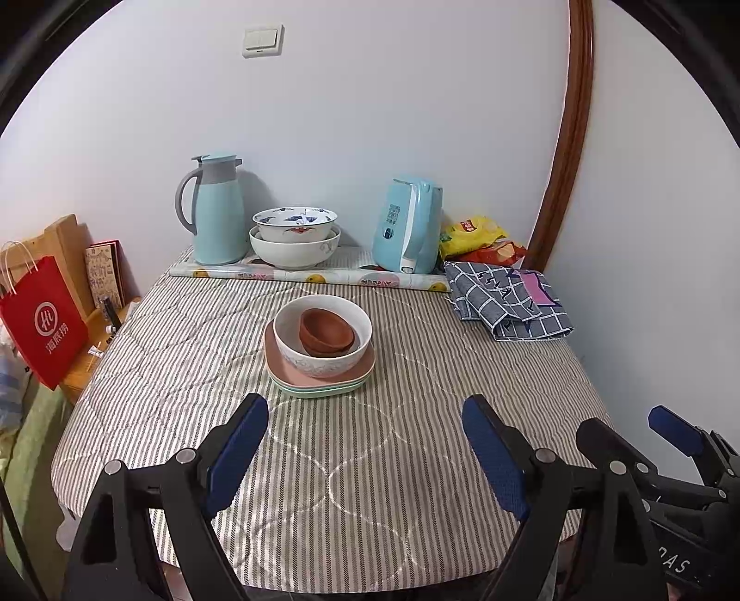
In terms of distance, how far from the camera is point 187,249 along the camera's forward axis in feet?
2.02

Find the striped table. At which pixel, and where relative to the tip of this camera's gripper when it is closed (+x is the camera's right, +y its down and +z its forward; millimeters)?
[370, 486], offset (6, 142, 138)

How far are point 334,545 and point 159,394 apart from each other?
295mm

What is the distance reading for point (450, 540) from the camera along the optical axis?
0.726 ft

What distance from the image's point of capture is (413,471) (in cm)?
28.6

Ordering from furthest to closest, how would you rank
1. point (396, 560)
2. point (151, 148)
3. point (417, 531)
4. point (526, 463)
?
point (151, 148) → point (417, 531) → point (396, 560) → point (526, 463)

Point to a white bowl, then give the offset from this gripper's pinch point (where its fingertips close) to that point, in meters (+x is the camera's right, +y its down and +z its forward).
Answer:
(324, 361), offset (-0.045, 0.009, 0.177)

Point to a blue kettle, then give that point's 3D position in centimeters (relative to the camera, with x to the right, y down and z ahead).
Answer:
(410, 224), at (8.8, -19.0, 53.3)

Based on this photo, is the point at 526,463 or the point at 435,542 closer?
the point at 526,463

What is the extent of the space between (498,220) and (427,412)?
2.000ft

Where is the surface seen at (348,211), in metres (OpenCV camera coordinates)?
(-0.043, -0.271, 0.662)

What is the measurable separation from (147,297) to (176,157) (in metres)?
0.37

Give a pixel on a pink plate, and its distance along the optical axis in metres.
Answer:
[287,370], 0.348 metres

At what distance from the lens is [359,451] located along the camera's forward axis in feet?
0.98

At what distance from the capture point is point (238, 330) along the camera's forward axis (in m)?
0.42

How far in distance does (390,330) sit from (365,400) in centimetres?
14.7

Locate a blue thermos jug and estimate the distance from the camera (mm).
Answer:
(218,208), 494 mm

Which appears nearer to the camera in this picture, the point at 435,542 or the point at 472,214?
the point at 435,542

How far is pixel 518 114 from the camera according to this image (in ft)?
1.68

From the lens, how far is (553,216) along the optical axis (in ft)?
2.13

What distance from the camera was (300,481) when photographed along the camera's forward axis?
0.26 metres

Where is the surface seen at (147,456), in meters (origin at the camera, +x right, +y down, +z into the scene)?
(-0.261, 0.161, 0.236)

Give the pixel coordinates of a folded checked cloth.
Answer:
(509, 301)
